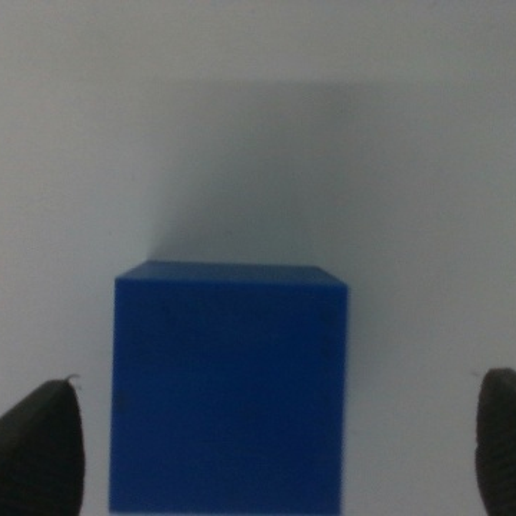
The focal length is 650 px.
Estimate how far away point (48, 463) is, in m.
0.101
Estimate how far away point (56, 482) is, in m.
0.105
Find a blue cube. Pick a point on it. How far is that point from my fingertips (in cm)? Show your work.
Where the fingertips would meet: at (283, 417), depth ≈ 11.9 cm
Blue cube: at (230, 387), depth ≈ 14.7 cm
Forward = object depth - fingertip depth = 14.7 - 11.9 = 2.8 cm
Right of the fingertips ≈ -1.1 cm
Down from the fingertips ≈ 0.0 cm
Distance = √(forward² + right² + down²) = √(2.8² + (-1.1)² + 0.0²) = 3.0 cm
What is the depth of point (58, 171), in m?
0.182
